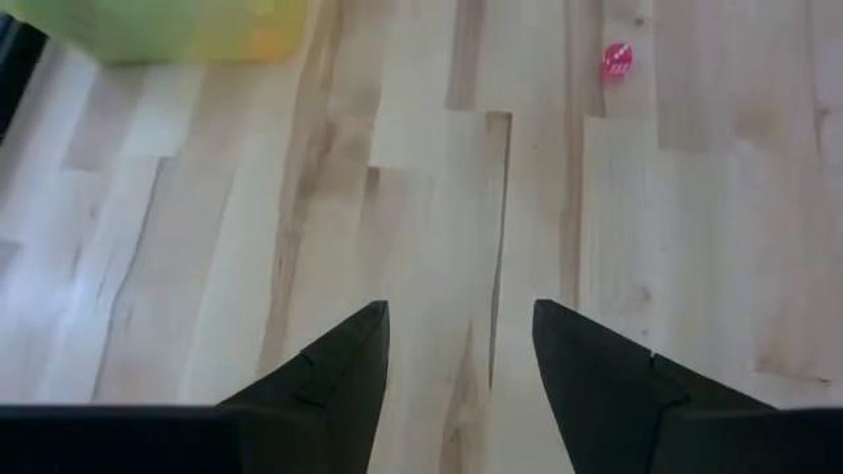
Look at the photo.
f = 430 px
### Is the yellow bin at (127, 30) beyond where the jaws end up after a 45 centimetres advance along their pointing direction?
No.

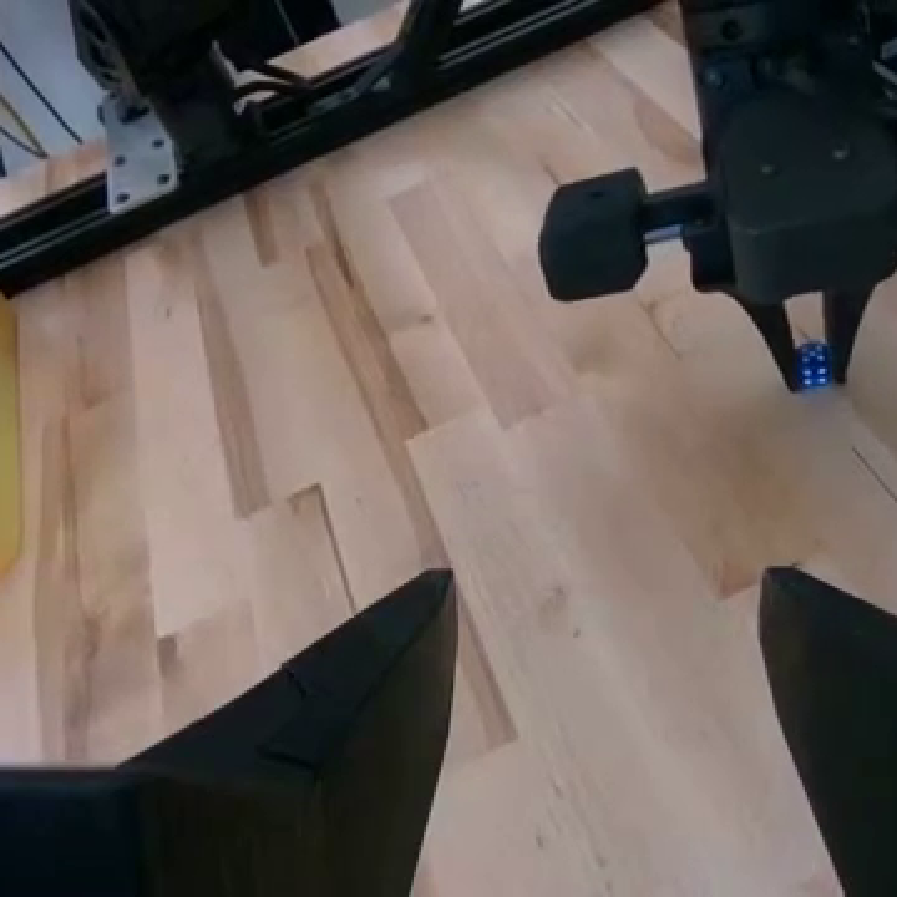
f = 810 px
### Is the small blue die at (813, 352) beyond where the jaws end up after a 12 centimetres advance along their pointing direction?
Yes.

